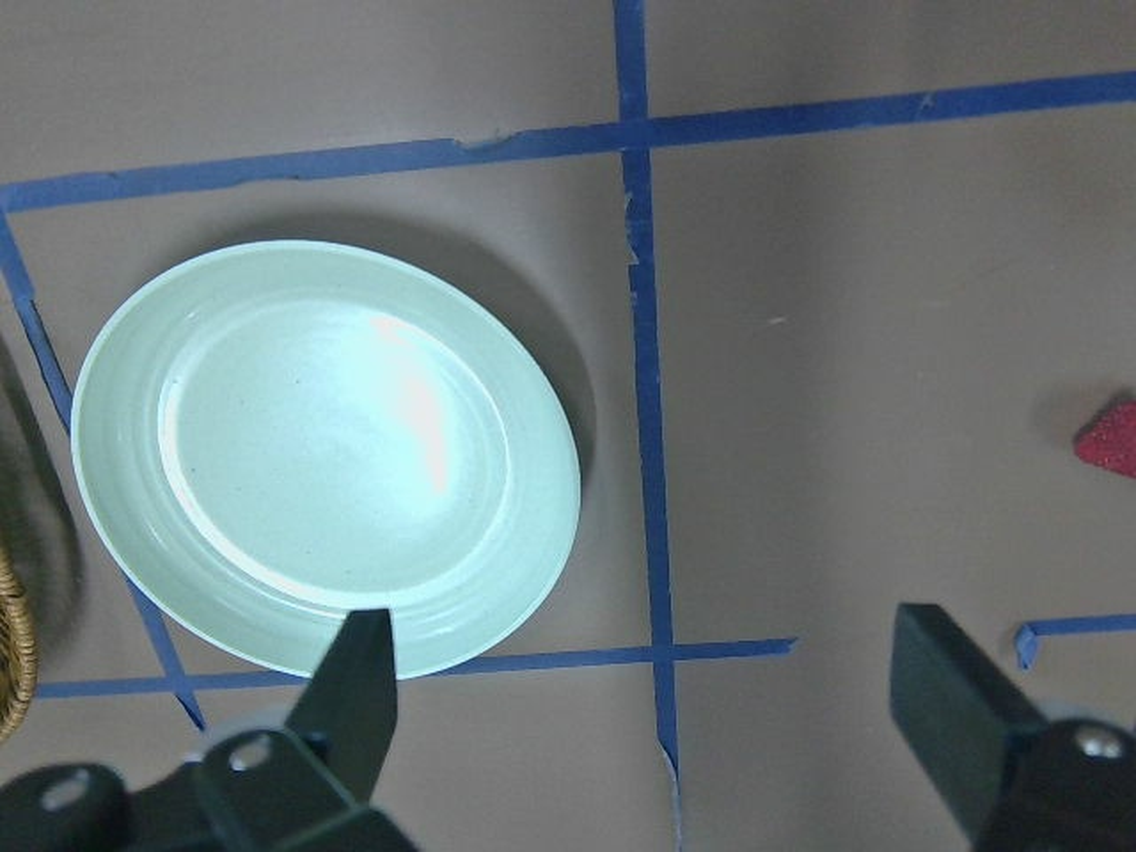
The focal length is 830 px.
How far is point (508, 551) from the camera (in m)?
0.351
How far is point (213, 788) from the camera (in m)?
0.092
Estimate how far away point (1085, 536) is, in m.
0.360
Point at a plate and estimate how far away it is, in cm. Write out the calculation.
Location: (313, 435)
Endpoints: (72, 450), (578, 467)
Size in pixels = √((578 - 72)² + (467 - 450)²) = 506 px
Real size ≈ 19.4 cm
Distance from the camera = focal length × real size / size in pixels = 830 × 19.4 / 506 = 31.8 cm
